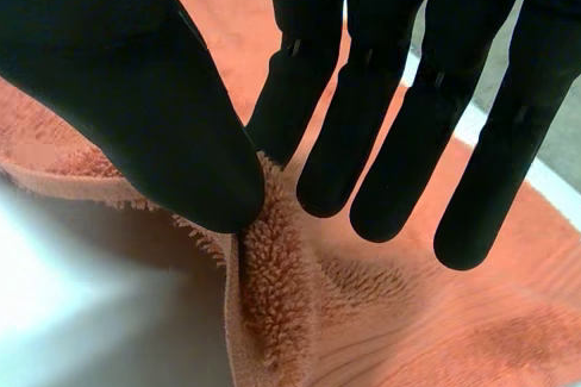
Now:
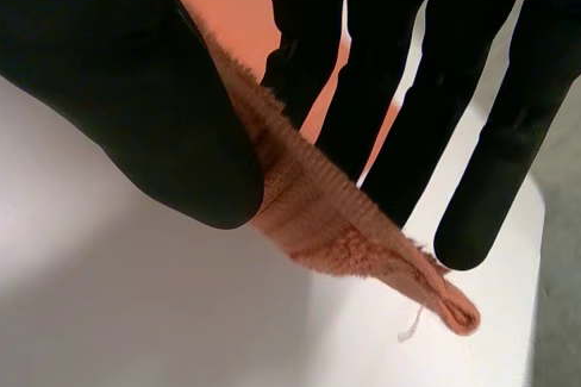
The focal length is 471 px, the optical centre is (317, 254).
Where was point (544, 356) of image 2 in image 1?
out of view
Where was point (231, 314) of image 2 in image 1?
out of view
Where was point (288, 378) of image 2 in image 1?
out of view
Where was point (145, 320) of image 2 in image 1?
out of view
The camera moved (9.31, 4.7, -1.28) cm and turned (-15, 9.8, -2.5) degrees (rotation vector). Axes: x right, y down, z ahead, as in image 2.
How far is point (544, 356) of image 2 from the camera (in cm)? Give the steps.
Match in image 1: out of view, so can't triangulate
Depth ≈ 80.1 cm
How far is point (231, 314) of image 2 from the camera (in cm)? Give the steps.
Match in image 1: out of view, so can't triangulate
Depth ≈ 22.4 cm
